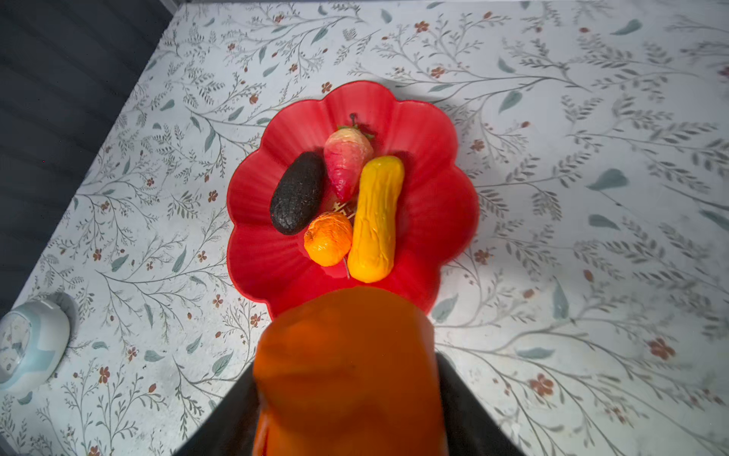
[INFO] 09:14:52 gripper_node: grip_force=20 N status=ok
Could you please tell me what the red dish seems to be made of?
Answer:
It seems to be made of smooth plastic, though it could be another glossy material.
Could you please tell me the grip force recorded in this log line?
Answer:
20 N
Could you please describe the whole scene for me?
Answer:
A red, scalloped dish holding four fruit-like items sits on a white surface with a floral and leaf pattern. The items are dark, pinkish red, orange and yellow. A blurry orange shape fills the bottom foreground, and part of a round, pale object shows at the left edge.
How far is the red-yellow pointed fruit at (346,162) to the yellow oblong fruit at (374,219)?
Answer:
Around 6.5 centimetres
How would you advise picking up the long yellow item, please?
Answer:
Grip gently across its narrow middle.
Determine the additional camera distance of the yellow oblong fruit at (374,219) over the point at (346,356).
Answer:
Around 16.4 centimetres
